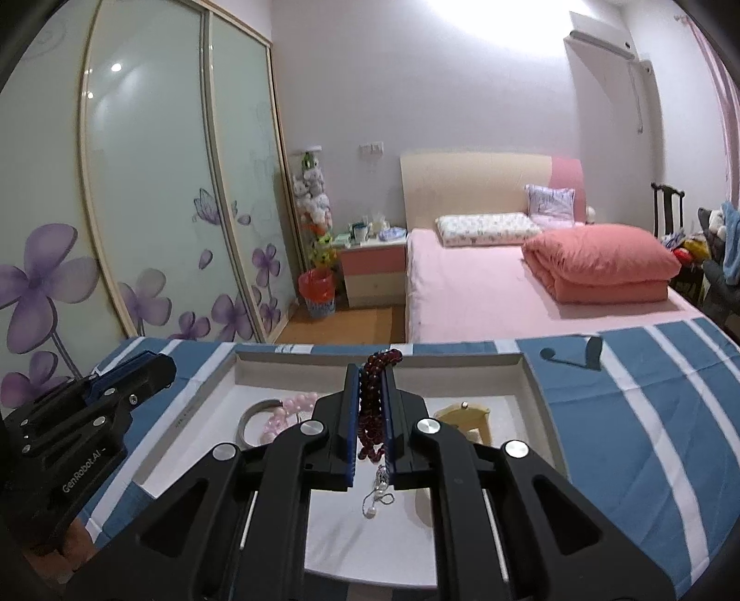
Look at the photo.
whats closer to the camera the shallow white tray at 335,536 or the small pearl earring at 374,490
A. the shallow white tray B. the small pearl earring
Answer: A
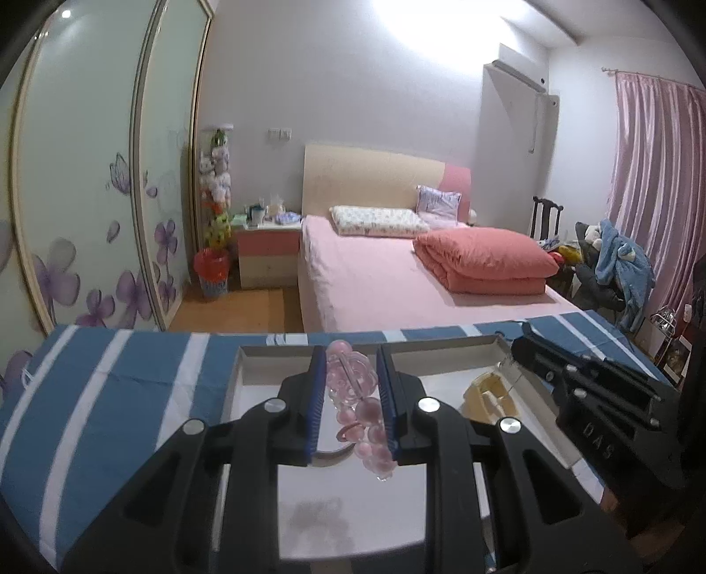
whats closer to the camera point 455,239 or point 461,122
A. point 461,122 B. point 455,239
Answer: B
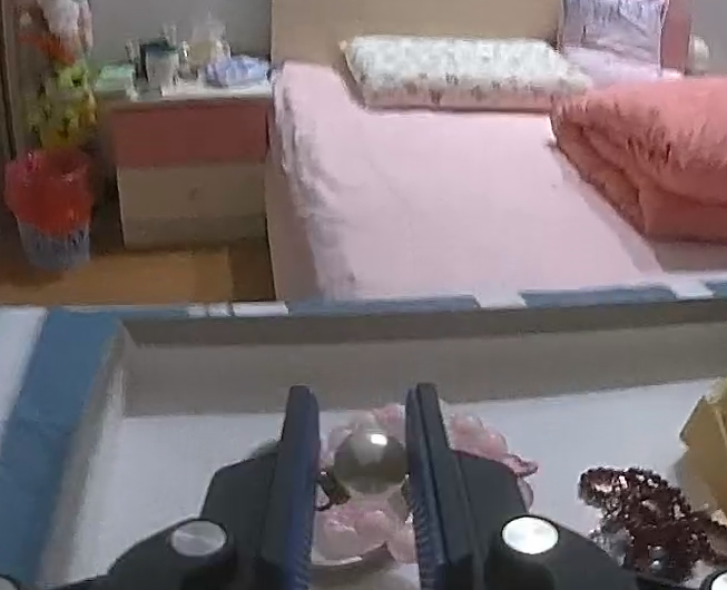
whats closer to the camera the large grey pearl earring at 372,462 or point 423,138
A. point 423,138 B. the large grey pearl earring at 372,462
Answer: B
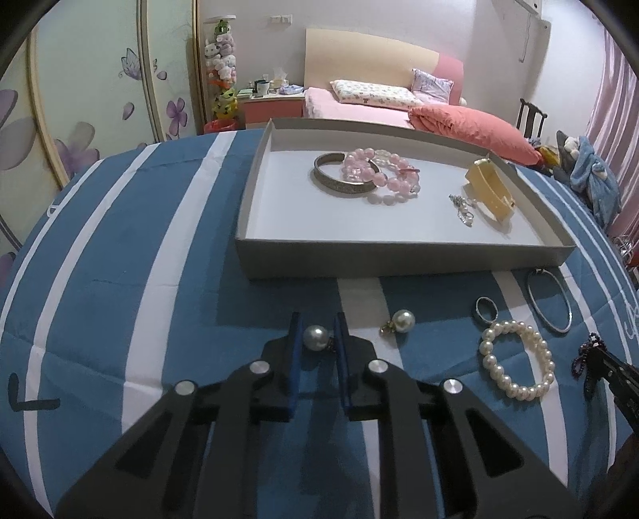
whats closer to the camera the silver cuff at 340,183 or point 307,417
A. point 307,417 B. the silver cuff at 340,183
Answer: A
